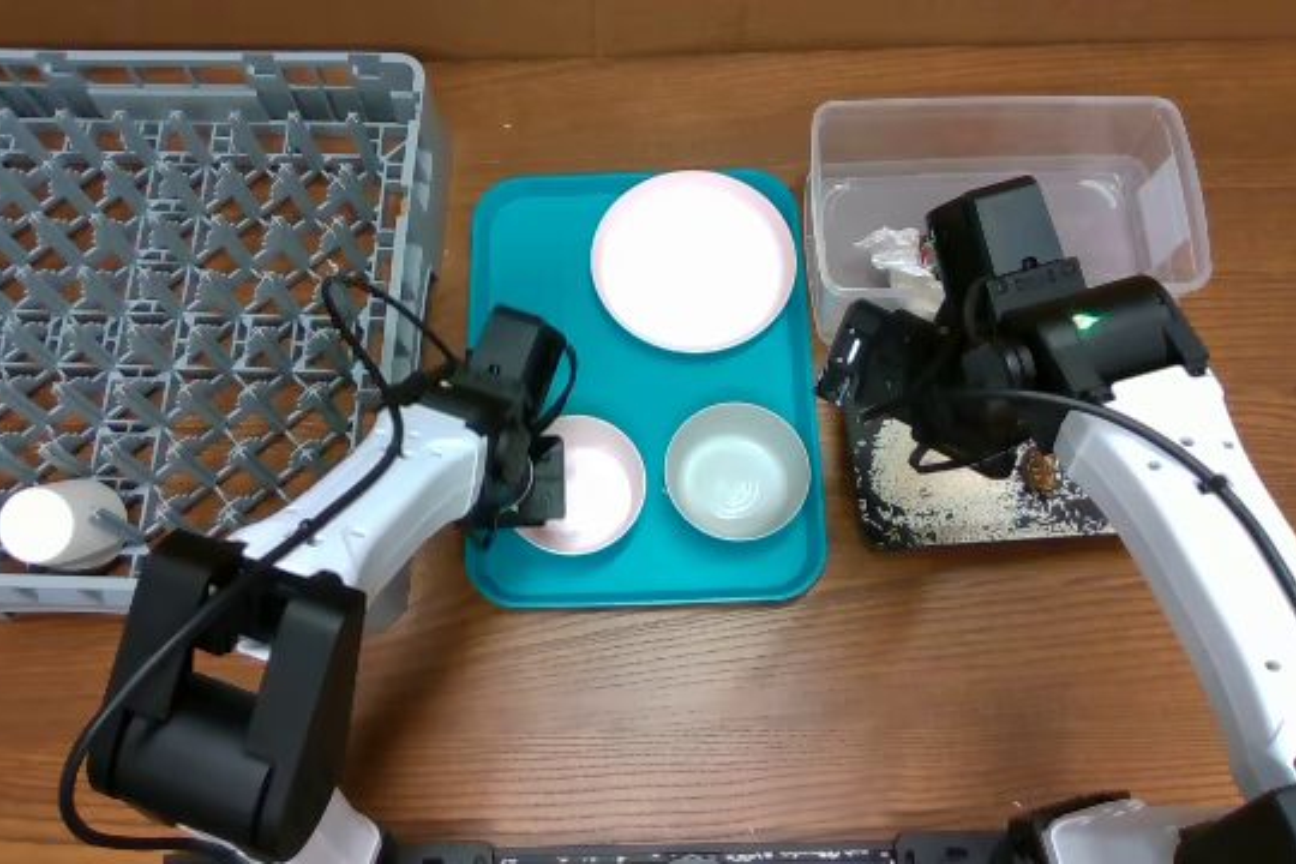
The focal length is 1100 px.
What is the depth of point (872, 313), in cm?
70.3
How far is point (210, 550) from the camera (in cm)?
46.9
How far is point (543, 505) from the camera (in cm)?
81.8
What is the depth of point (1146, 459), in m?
0.47
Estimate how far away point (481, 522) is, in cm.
81.7
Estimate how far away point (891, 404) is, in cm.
67.8
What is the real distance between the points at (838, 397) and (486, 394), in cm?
22.4
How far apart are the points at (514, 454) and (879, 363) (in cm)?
23.2
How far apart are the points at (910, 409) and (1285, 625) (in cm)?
27.9
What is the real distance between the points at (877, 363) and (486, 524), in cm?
31.7
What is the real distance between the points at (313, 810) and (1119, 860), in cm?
42.3
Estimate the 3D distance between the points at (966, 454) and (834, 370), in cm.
9.8
